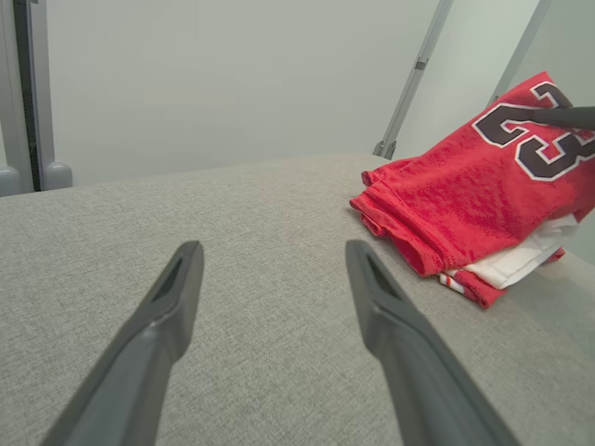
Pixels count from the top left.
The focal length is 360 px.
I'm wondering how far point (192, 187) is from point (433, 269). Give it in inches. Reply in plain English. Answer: Roughly 9.2 inches in a straight line.
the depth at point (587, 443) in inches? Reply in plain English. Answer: 8.5 inches, roughly.
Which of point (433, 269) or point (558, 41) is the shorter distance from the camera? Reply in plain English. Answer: Point (433, 269) is closer to the camera.
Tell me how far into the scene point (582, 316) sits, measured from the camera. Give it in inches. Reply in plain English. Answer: 13.4 inches from the camera.
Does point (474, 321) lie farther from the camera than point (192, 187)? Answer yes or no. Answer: No
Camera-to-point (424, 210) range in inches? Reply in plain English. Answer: Estimated at 13.2 inches.
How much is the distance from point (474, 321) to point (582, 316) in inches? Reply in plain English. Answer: Estimated: 6.0 inches.
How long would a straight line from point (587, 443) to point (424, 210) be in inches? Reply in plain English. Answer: I get 7.9 inches.
